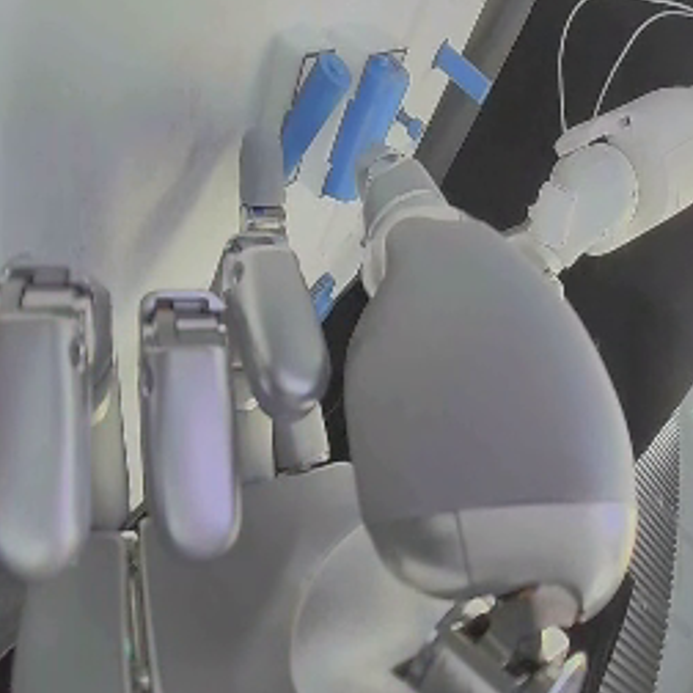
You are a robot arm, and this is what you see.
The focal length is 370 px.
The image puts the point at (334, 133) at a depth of 16cm.
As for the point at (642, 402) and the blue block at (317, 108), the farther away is the point at (642, 402).
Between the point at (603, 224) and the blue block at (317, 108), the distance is 33cm.
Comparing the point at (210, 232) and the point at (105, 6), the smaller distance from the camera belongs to the point at (105, 6).
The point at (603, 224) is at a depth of 32cm.
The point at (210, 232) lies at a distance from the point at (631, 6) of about 77cm.
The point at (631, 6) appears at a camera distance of 43cm.
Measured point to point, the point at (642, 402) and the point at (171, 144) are 116cm apart.
